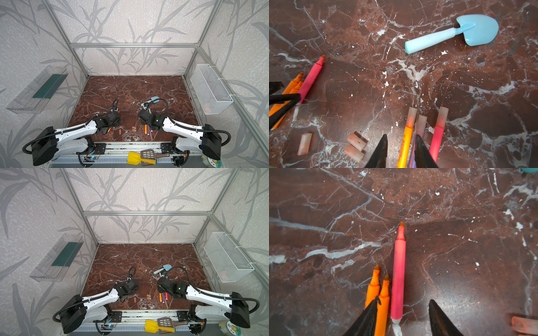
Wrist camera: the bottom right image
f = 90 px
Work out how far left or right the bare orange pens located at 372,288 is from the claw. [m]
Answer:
0.038 meters to the left.
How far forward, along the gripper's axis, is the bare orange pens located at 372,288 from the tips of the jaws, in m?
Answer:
Approx. 0.028 meters.
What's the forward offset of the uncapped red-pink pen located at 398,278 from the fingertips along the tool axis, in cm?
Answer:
About 3.4 centimeters.
